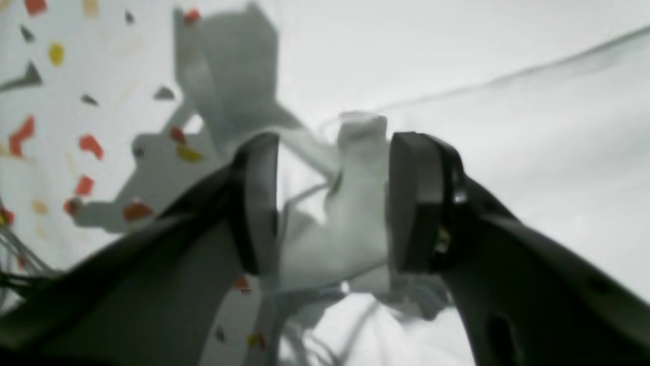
How far off is the T-shirt at x=557, y=141 from whoever took this picture? Report lengths in cm. Don't use digits.
thirteen centimetres

How far is point x=338, y=335 from me, looking through this camera? Report lengths in cm. Don't use digits.
sixteen centimetres

What's the depth to point x=234, y=298? Report lengths in cm. Don't use digits.
sixteen centimetres

